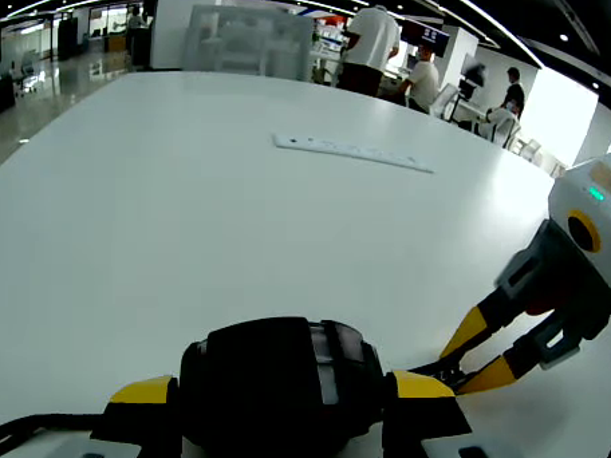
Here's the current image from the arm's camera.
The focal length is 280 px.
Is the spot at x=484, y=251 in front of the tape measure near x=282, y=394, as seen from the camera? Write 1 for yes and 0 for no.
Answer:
0
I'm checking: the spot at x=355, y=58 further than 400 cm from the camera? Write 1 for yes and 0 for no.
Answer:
0
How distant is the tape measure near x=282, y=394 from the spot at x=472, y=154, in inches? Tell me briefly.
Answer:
The distance of the spot at x=472, y=154 from the tape measure near x=282, y=394 is about 34 in.
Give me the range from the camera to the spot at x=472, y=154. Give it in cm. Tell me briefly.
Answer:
The estimated depth of the spot at x=472, y=154 from the camera is 73 cm.
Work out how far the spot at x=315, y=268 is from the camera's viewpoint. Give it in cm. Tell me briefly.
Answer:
The z-distance from the camera to the spot at x=315, y=268 is 23 cm.
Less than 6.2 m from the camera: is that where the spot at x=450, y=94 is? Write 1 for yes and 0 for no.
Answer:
1
